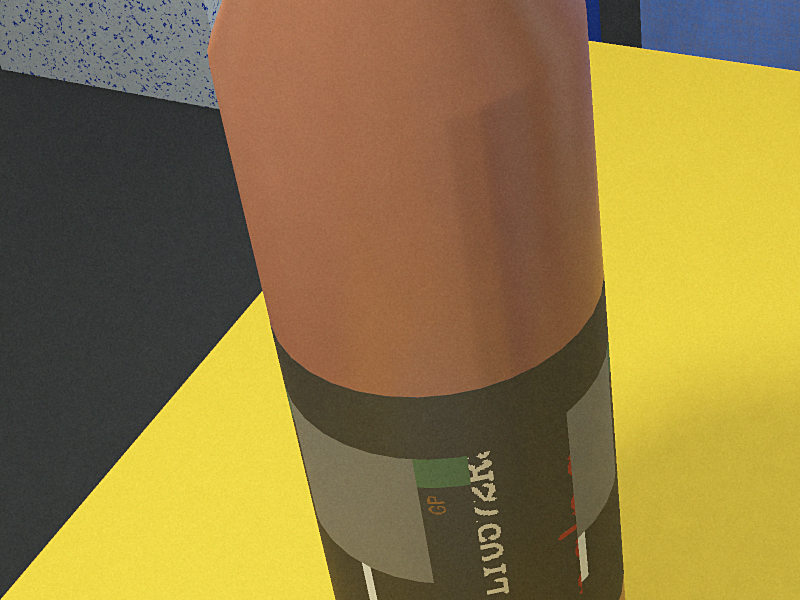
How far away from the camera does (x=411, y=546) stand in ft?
1.404

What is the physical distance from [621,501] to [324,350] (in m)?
0.206

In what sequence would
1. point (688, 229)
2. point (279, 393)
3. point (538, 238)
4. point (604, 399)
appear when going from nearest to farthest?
point (538, 238), point (604, 399), point (279, 393), point (688, 229)

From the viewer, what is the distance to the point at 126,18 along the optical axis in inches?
90.10

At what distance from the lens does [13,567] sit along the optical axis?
1.682m

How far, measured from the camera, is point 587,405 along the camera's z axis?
0.419 metres

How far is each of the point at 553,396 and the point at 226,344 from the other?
27.8 cm

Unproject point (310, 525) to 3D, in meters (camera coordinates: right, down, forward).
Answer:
(-0.032, 0.080, 0.577)

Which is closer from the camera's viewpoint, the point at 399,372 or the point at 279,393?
the point at 399,372

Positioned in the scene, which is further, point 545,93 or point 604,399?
point 604,399

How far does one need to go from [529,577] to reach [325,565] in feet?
0.457

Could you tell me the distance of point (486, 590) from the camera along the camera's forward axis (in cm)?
43.6

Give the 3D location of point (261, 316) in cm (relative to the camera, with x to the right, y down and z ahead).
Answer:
(-5.7, 0.7, 67.2)

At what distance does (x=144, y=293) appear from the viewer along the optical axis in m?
2.012

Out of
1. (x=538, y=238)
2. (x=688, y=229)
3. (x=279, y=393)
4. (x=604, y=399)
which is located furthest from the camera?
(x=688, y=229)

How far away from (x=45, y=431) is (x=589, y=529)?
146.8 cm

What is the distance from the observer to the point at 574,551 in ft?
1.453

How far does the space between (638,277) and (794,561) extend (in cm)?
15.9

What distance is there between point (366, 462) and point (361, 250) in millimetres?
71

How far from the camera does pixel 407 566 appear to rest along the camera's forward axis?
434mm

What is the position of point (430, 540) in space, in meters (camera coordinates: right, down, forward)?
(0.008, 0.063, 0.425)

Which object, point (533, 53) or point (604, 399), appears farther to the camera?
point (604, 399)

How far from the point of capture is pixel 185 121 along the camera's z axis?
90.90 inches
